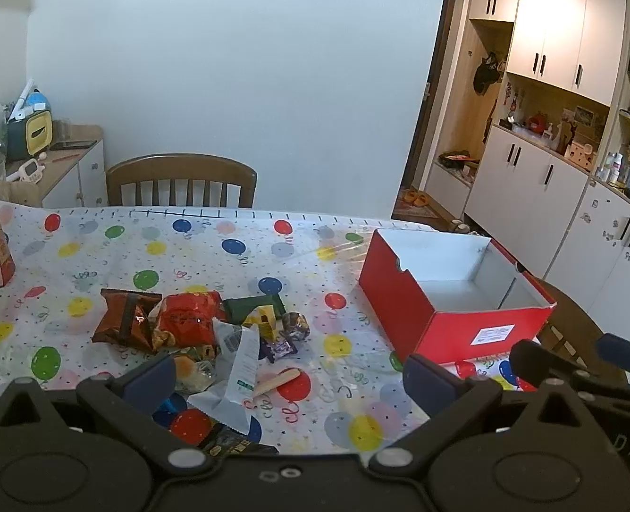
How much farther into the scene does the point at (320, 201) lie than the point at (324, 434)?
My estimate is 3.8 ft.
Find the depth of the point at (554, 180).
6.0 ft or so.
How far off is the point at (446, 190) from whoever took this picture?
Somewhere near 9.6 ft.
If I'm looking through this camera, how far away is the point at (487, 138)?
Approximately 7.8 ft.
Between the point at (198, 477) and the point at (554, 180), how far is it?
Approximately 7.9 ft.
